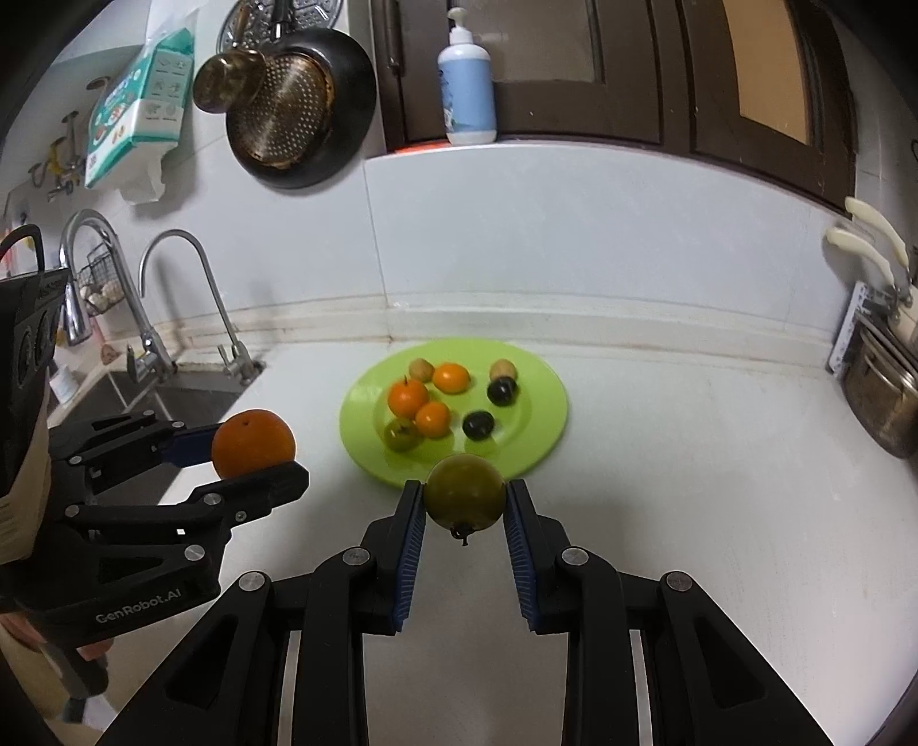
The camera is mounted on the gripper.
Since the green fruit at pixel <463, 490> won't move, the orange at pixel <253, 441> must go to the right in the image to meet it.
Since the tap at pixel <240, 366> won't move, the green fruit at pixel <463, 490> must go to the left in the image to meet it.
the depth move for the dark fruit at pixel <479, 423> to reach the orange at pixel <253, 441>, relative to the camera, is closer
Carrying the tap to the dark fruit at pixel <479, 423> means a horizontal move to the right in the frame.
Relative to the dark fruit at pixel <479, 423>, the green fruit at pixel <463, 490> in camera depth is closer.
